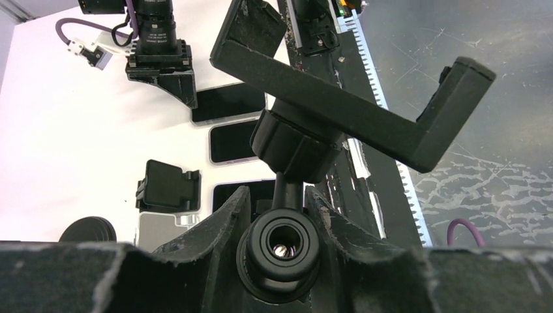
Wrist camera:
(1) Pixel column 427, row 40 from pixel column 134, row 54, distance (centimeters)?
Solution: around 49.6 centimeters
(2) Estimate how far from the lens pixel column 170, row 211 is. Measure in centimeters.
Solution: around 46.4 centimeters
(3) Which of pixel column 427, row 40 or pixel column 476, row 220 is the shorter distance from the camera?
Solution: pixel column 476, row 220
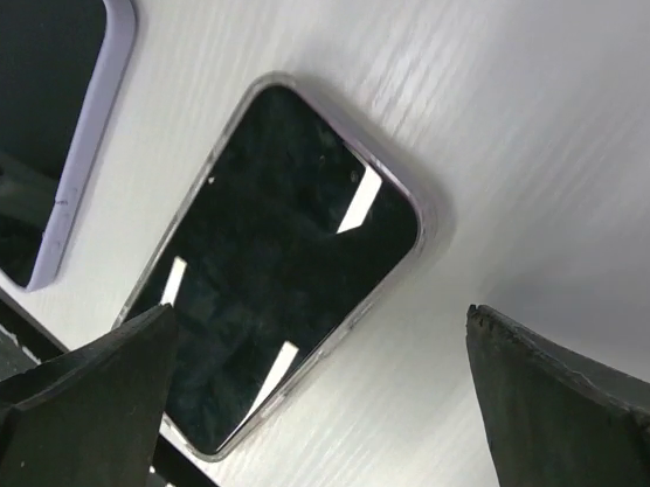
(4) Pixel column 559, row 2 from pixel column 504, row 271, distance (centimeters)?
Solution: around 7.2 centimeters
(5) Estimate how far from the lens pixel column 215, row 161 is. Measure in centimeters.
Solution: around 18.0 centimeters
(6) Which of pixel column 221, row 164 or pixel column 504, row 271 is the shorter distance from the camera?
Solution: pixel column 504, row 271
